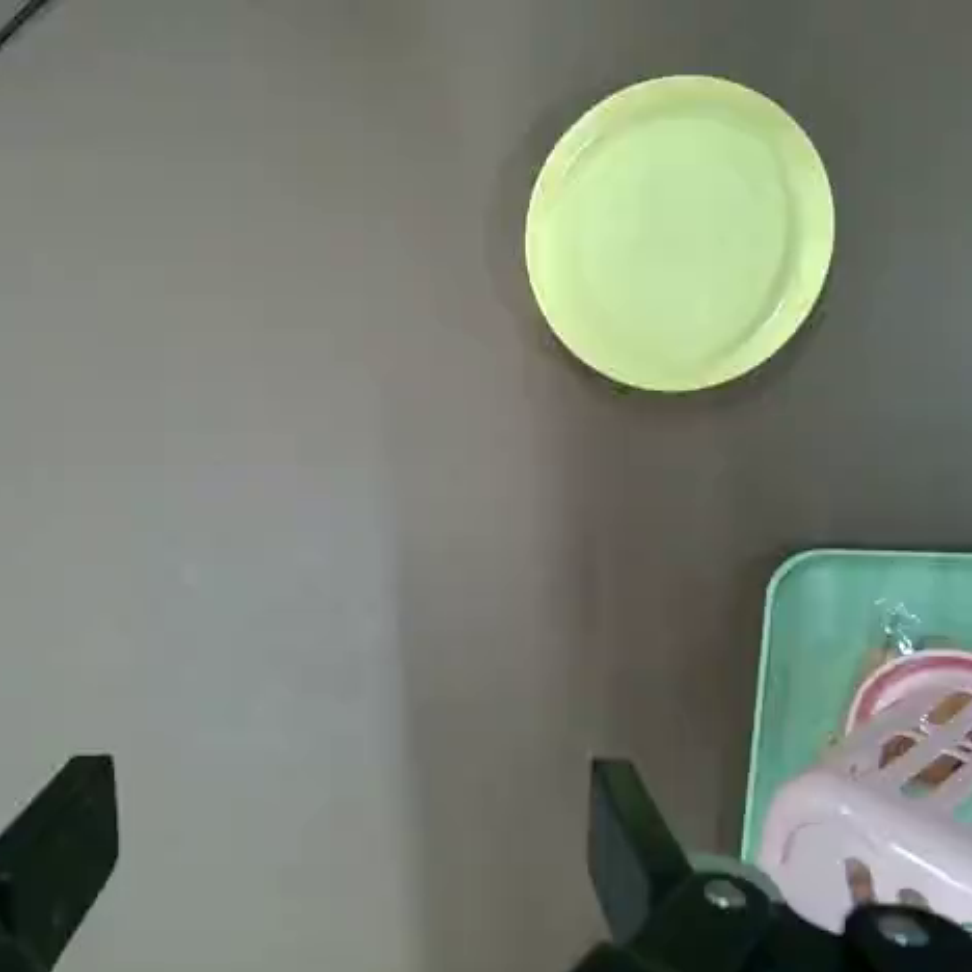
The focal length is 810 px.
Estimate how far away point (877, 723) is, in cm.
37.9
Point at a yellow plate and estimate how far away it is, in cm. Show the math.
Position in the image: (680, 217)
Opposite edges: (680, 77), (680, 389)
Size in pixels = 389 - 77 = 312 px
True size ~ 18.5 cm
Depth = focal length * true size / size in pixels = 810 * 18.5 / 312 = 48.0 cm
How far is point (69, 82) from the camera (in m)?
0.514
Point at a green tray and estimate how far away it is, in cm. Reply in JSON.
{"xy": [838, 603], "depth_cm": 52.9}
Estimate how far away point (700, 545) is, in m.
0.533
